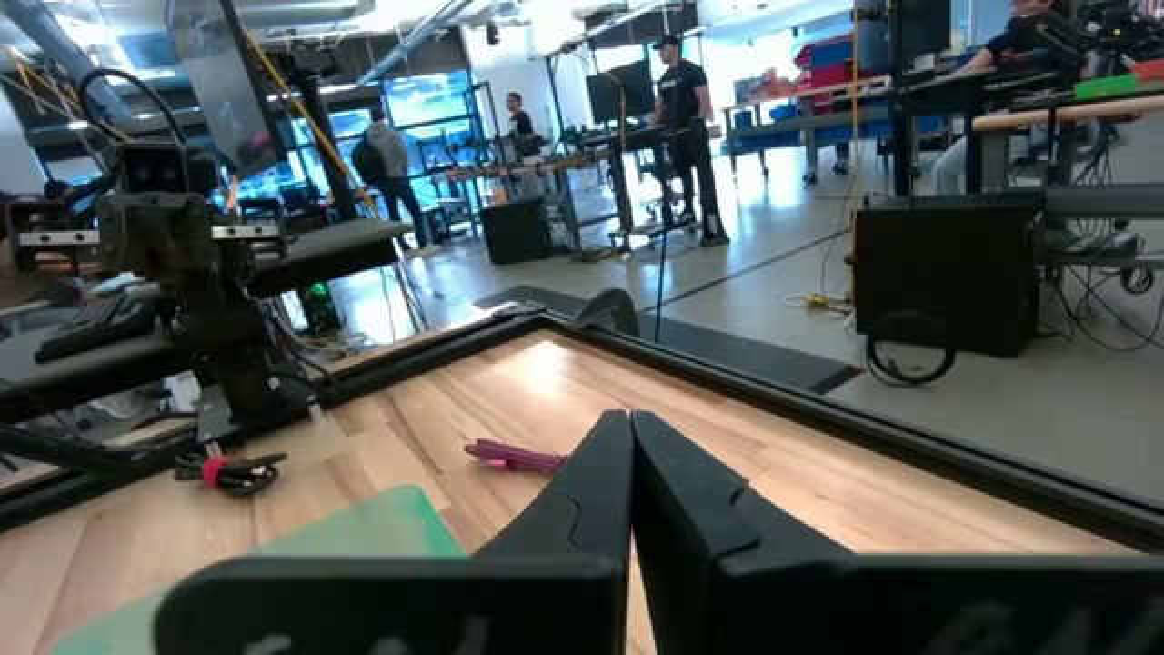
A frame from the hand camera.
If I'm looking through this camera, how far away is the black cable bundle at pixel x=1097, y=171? approximately 258.0 centimeters
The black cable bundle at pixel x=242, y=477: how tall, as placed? approximately 2.4 centimeters
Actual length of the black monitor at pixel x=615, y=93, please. approximately 49.8 centimeters
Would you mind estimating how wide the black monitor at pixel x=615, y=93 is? approximately 35.1 centimeters
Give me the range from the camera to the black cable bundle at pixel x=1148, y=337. approximately 206.0 centimeters
